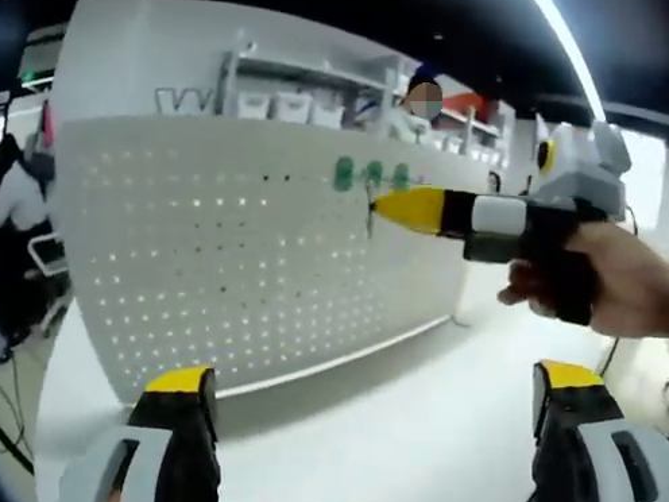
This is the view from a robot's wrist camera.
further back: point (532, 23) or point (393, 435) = point (532, 23)
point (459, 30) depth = 223.8 cm
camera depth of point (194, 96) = 211.6 cm
